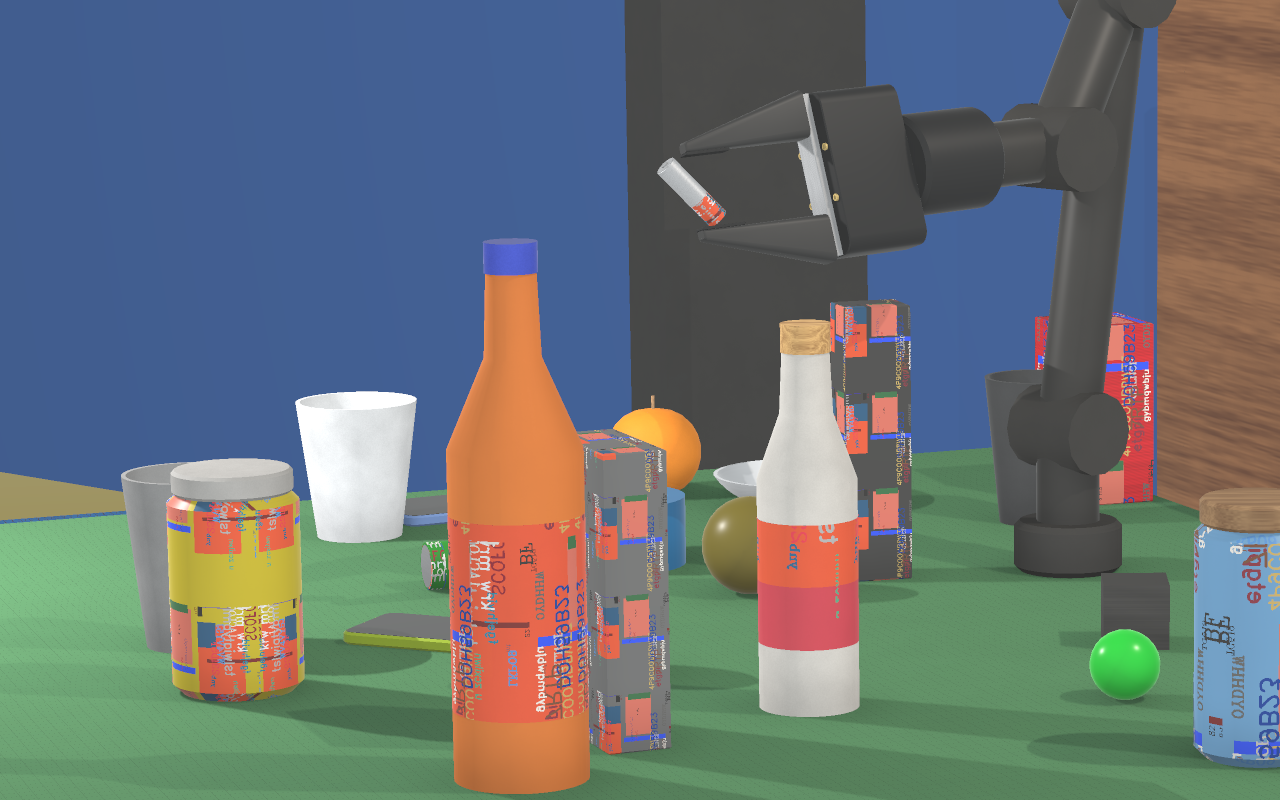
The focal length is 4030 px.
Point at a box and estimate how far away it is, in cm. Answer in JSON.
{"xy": [627, 592], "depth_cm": 228.8}
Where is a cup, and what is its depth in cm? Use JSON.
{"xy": [357, 462], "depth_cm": 293.9}
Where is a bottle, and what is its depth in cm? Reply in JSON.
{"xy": [517, 555], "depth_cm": 219.3}
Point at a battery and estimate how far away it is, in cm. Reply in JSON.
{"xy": [691, 192], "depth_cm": 256.5}
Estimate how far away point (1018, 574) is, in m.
2.80
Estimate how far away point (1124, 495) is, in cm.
305.9
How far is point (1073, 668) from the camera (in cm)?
250.0
